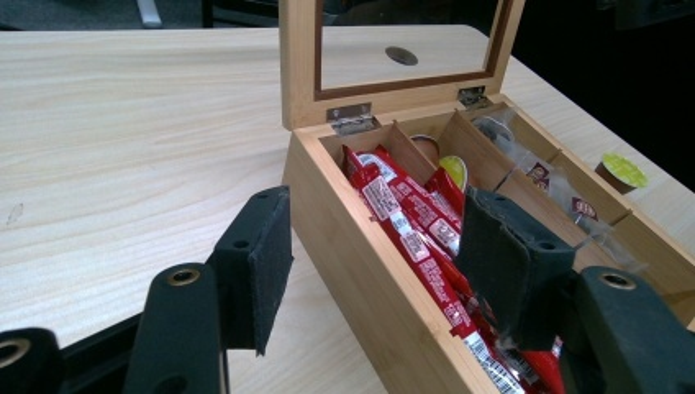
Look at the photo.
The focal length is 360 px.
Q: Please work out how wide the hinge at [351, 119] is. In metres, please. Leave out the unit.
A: 0.019
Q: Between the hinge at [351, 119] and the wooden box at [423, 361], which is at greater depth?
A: hinge
